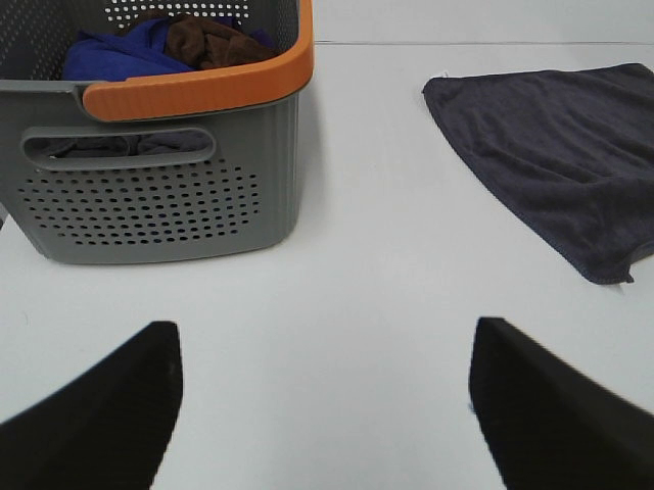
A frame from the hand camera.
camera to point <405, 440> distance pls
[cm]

33.7

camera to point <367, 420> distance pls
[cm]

34.6

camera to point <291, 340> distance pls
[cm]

38.5

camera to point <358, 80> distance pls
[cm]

62.6

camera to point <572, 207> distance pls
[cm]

47.9

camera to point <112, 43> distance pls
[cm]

53.5

